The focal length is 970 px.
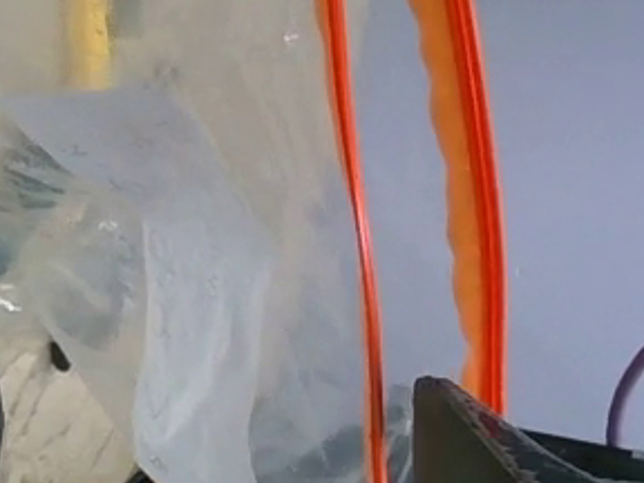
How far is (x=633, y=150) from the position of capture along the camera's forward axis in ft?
2.631

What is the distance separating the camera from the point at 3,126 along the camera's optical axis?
41.5 centimetres

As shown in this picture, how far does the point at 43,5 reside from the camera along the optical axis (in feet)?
1.358

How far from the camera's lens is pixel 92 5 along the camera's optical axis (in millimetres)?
436

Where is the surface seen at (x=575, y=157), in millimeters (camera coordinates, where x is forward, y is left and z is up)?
(819, -209, 70)

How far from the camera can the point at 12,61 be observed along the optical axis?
15.99 inches

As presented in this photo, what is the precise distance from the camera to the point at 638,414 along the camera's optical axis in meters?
0.829

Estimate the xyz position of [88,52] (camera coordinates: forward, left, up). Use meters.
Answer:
(0.439, 0.109, 0.088)

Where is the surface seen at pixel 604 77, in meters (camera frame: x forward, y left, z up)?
(0.802, -0.228, 0.134)

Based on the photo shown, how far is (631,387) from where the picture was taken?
0.827 m

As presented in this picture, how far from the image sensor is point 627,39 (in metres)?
0.792

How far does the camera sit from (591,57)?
0.803m
